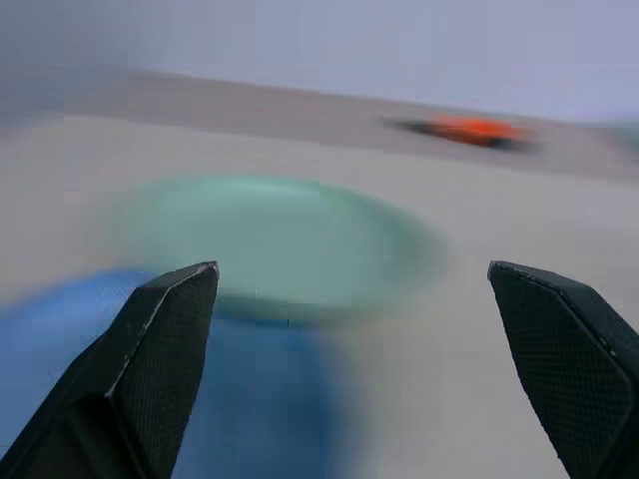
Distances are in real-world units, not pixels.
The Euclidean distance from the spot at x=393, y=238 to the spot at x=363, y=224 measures 2.7 cm.
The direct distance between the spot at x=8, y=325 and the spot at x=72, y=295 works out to 2.8 cm.
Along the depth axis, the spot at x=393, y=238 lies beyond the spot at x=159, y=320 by 22.2 cm.
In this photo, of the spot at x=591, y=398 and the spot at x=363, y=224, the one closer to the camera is the spot at x=591, y=398.
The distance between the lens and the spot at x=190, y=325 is 8.2 cm.
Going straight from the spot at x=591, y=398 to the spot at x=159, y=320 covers 7.5 cm.
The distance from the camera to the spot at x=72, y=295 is 19.4 cm.
